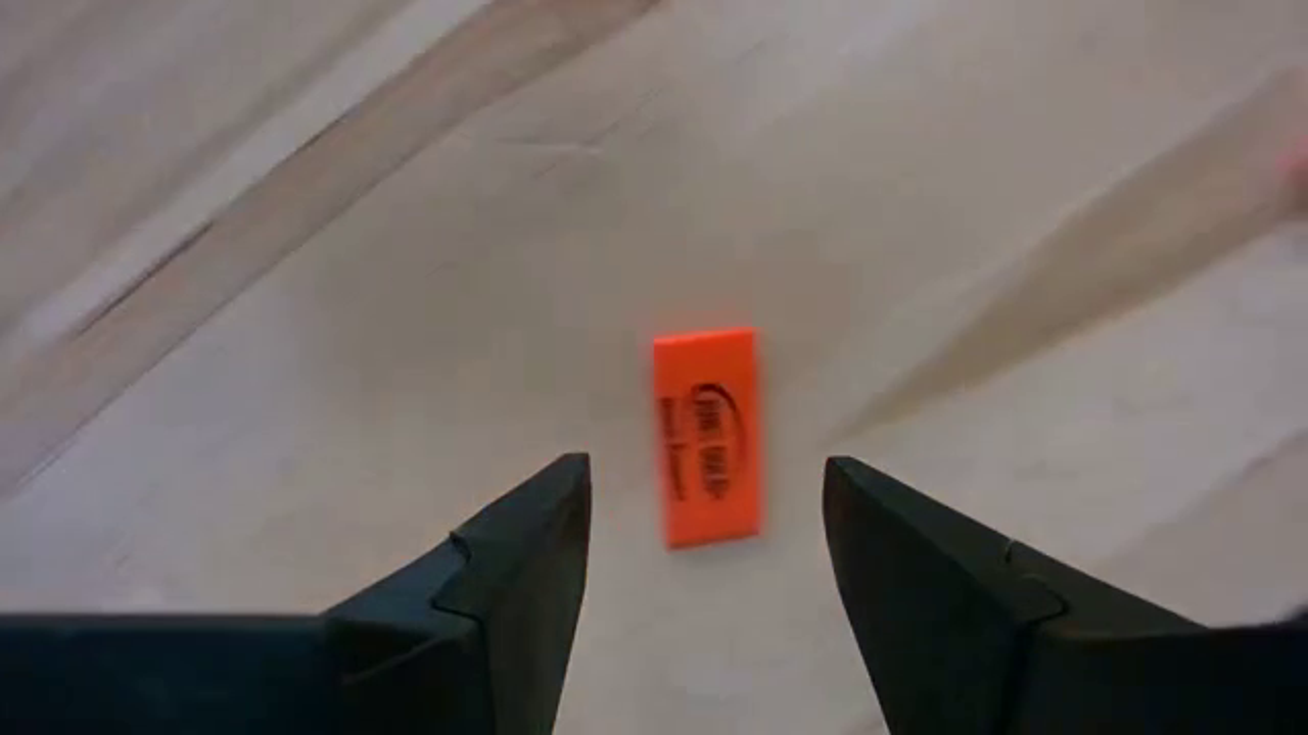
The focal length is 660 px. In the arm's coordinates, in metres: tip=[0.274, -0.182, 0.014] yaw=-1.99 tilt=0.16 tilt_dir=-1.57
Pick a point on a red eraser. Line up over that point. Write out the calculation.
Red eraser: pixel (710, 433)
Where the gripper would land: (683, 419)
Gap right in the picture ≈ 0.006 m
Gap up in the picture ≈ -0.004 m
Picture right, in the arm's axes = (cos(yaw), sin(yaw)) = (cos(-1.99), sin(-1.99)) = (-0.407, -0.913)
Picture up, in the arm's axes = (-sin(yaw), cos(yaw)) = (0.913, -0.407)
Move = gap right · picture right + gap up · picture up = 0.006 · (-0.407, -0.913) + (-0.004) · (0.913, -0.407) = (-0.006, -0.004) m
Goal = tip + move = (0.274, -0.182) + (-0.006, -0.004) = (0.268, -0.186) m
Distance to move = √((-0.006)² + (-0.004)²) = 0.007 m
Lined up already (within 0.02 m)? 0.007 < 0.02, so yes
